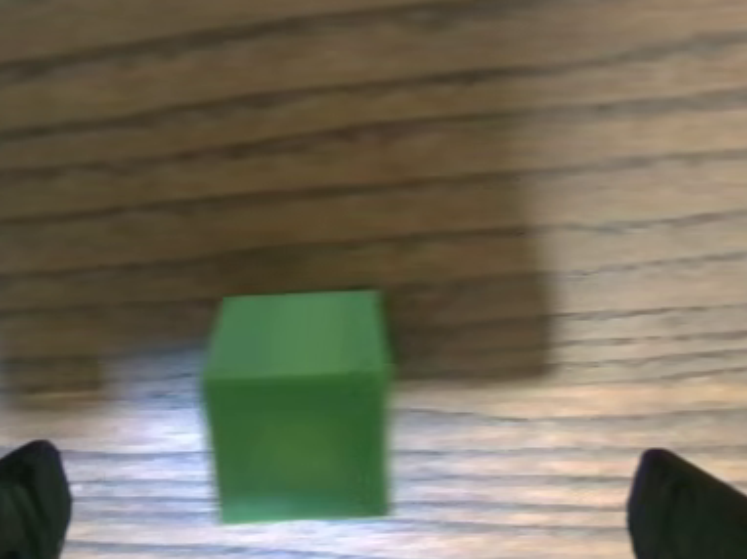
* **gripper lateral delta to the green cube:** left 0.007 m
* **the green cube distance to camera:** 0.090 m
